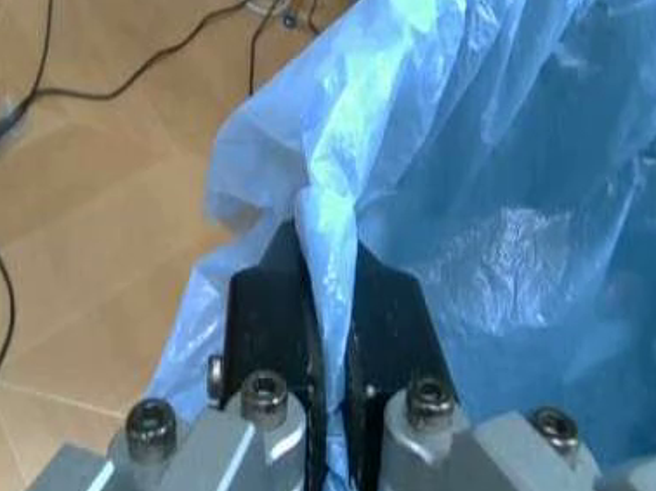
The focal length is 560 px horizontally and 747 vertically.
### Give the depth of the surface at (535, 125) relative to the camera.
A: 651 mm
B: 179 mm
C: 341 mm
B

### What's the depth to the surface at (288, 212)?
A: 46 mm
B: 27 mm
C: 129 mm
D: 77 mm
C

### Find the distance between the surface at (401, 297) and the surface at (127, 162).
A: 970 mm
B: 1688 mm
A

